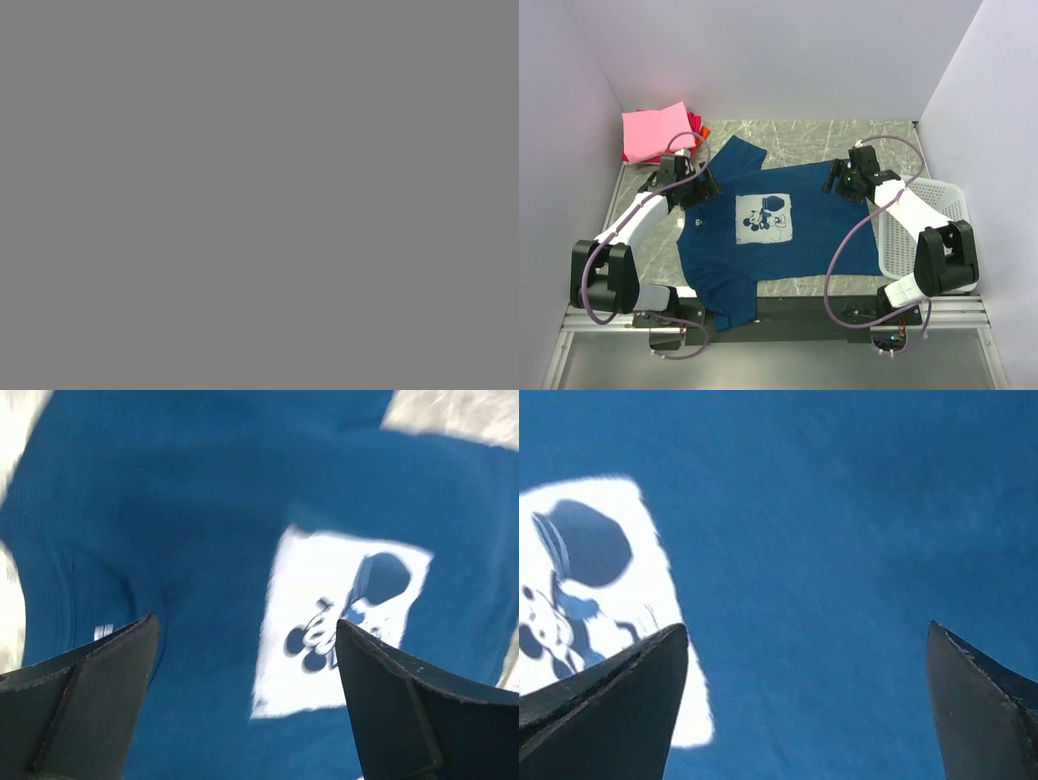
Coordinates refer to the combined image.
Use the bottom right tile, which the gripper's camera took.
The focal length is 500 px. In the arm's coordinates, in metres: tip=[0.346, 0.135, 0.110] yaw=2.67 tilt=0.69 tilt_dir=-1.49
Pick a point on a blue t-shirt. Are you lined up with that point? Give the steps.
Blue t-shirt: pixel (913, 464)
Going straight down, the gripper lands at: (893, 559)
Offset right in the image ≈ 0.007 m
Offset up in the image ≈ 0.044 m
Image right, in the arm's axes = (cos(yaw), sin(yaw)) = (cos(2.67), sin(2.67)) = (-0.891, 0.454)
Image up, in the arm's axes = (-sin(yaw), cos(yaw)) = (-0.454, -0.891)
Move = offset right × image right + offset up × image up = 0.007 × (-0.891, 0.454) + 0.044 × (-0.454, -0.891) = (-0.026, -0.036) m
Goal = tip + move = (0.346, 0.135) + (-0.026, -0.036) = (0.320, 0.099) m
Distance to move = √((-0.026)² + (-0.036)²) = 0.044 m
Lined up (within 0.02 m)? 0.044 ≥ 0.02, so no
